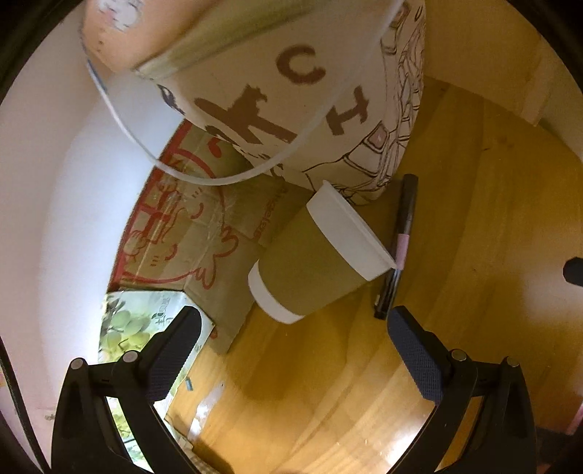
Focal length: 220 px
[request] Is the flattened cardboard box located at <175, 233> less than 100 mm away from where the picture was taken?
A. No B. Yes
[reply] A
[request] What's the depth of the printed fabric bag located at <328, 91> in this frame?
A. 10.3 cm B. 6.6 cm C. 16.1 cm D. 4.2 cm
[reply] B
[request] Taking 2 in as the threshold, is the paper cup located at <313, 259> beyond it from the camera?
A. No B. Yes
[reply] B
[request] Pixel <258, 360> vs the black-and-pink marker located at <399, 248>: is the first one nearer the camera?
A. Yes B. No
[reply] B
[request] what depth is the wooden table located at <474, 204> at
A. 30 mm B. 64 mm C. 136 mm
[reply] C
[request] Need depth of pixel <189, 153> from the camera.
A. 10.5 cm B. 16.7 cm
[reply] B
